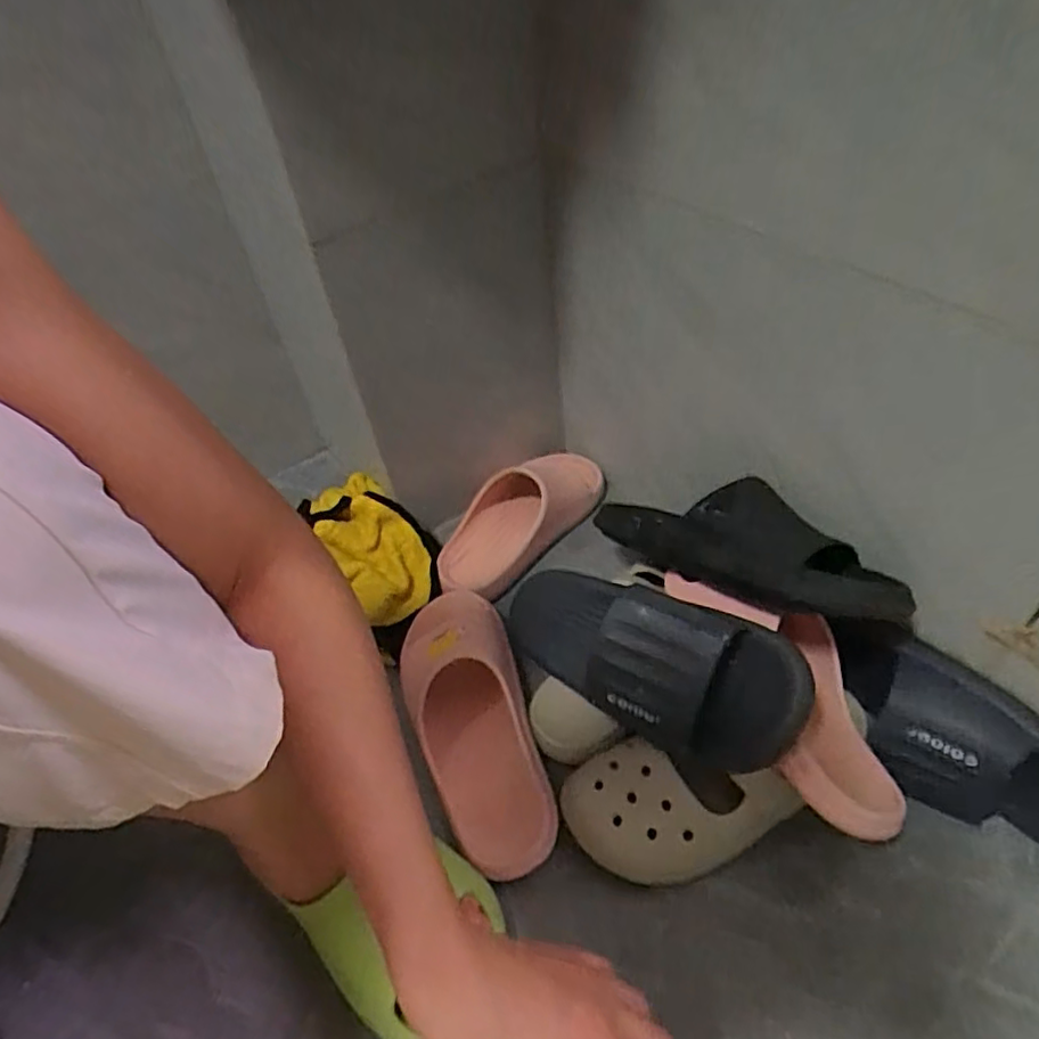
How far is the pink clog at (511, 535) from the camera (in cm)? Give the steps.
Edges: (443, 591), (590, 459)
Actual size across the line of sight: about 21.1 cm
Size in pixels = sqrt((590 - 443)^2 + (591 - 459)^2) = 198 px
Focal length: about 690 px
Depth = focal length * actual size / size in pixels = 690 * 21.1 / 198 = 73.5 cm
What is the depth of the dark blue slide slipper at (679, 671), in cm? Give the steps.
Edges: (507, 616), (806, 725)
Actual size across the line of sight: about 24.6 cm
Size in pixels = sqrt((806 - 507)^2 + (725 - 616)^2) = 318 px
Depth = focal length * actual size / size in pixels = 690 * 24.6 / 318 = 53.4 cm
